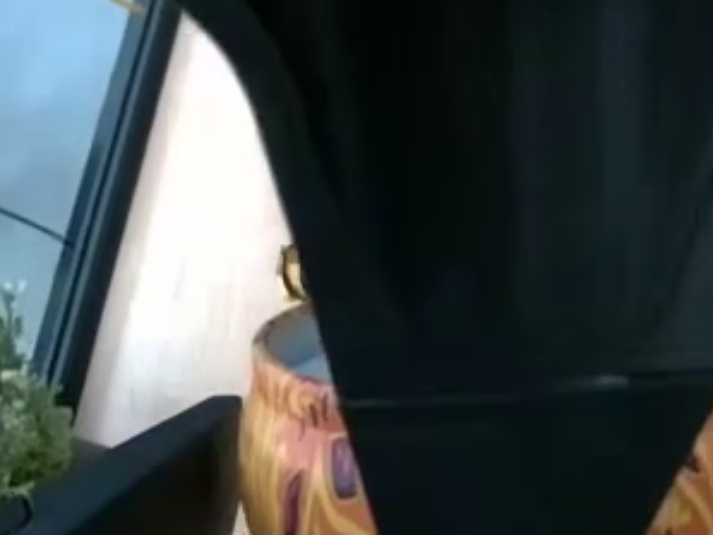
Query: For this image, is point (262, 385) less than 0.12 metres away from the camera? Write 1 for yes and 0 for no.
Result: 1
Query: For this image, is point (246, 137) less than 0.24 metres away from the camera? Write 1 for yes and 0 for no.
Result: 0
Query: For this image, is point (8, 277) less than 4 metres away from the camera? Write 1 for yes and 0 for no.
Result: 1
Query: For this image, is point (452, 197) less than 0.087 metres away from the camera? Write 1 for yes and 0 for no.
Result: 1
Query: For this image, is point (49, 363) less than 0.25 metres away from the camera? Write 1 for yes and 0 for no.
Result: 0
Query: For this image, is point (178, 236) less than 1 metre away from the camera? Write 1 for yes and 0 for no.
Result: 1
